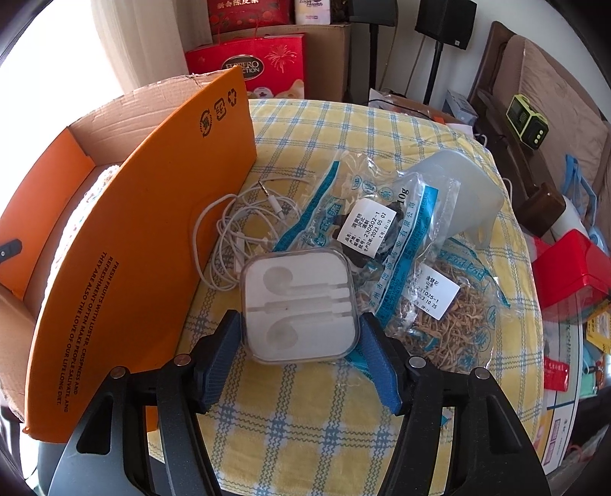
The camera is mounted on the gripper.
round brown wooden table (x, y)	No round brown wooden table in view
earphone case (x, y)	(301, 305)
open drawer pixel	Open drawer not found
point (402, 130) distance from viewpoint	23.6 cm
